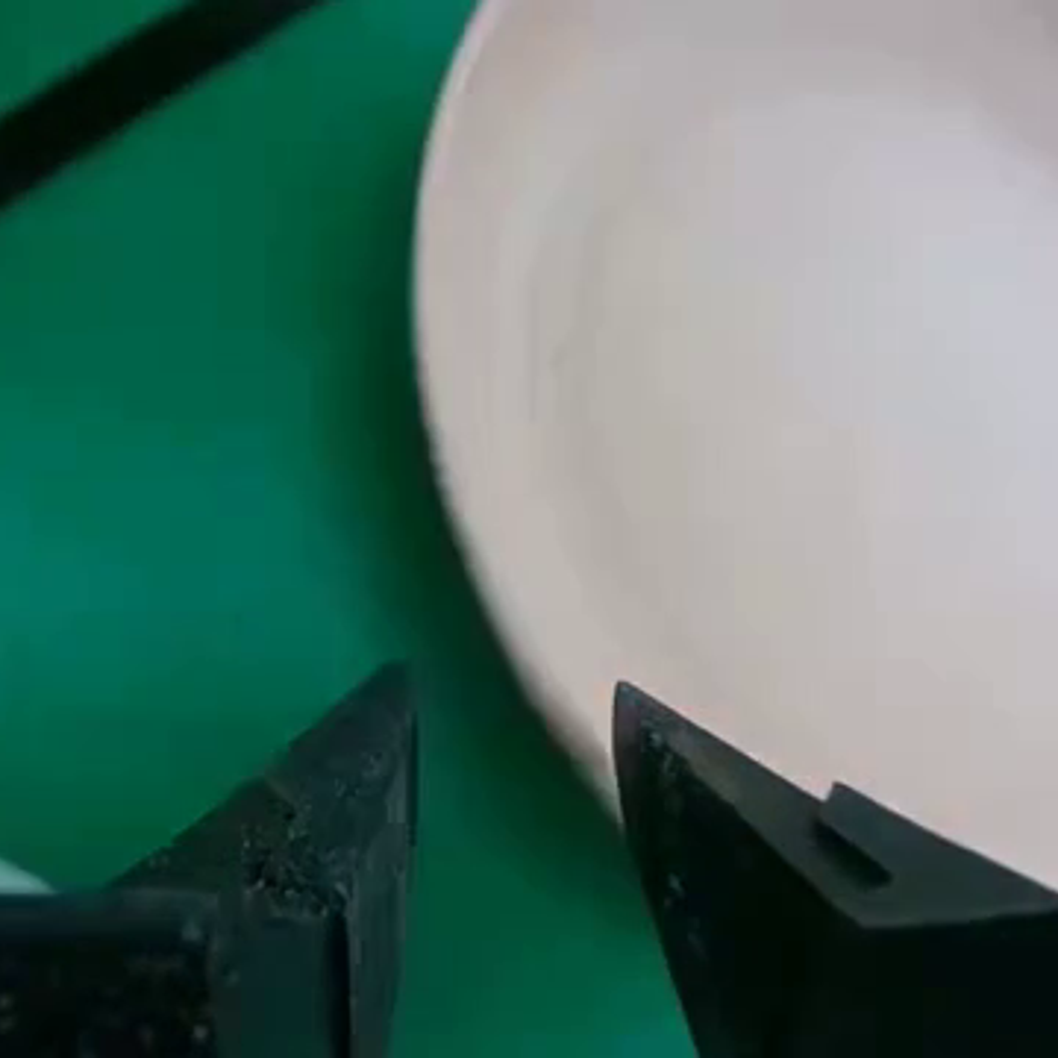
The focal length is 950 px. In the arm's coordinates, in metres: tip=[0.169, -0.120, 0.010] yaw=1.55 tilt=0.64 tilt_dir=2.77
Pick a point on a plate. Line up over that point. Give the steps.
Plate: pixel (886, 263)
Where the gripper would land: (436, 708)
Gap right in the picture ≈ 0.084 m
Gap up in the picture ≈ 0.082 m
Picture right, in the arm's axes = (cos(yaw), sin(yaw)) = (cos(1.55), sin(1.55)) = (0.021, 1.000)
Picture up, in the arm's axes = (-sin(yaw), cos(yaw)) = (-1.000, 0.021)
Move = gap right × picture right + gap up × picture up = 0.084 × (0.021, 1.000) + 0.082 × (-1.000, 0.021) = (-0.080, 0.086) m
Target = tip + move = (0.169, -0.120) + (-0.080, 0.086) = (0.089, -0.034) m
Distance to move = √((-0.080)² + 0.086²) = 0.117 m
Lined up before the move (within 0.02 m)? 0.117 ≥ 0.02, so no
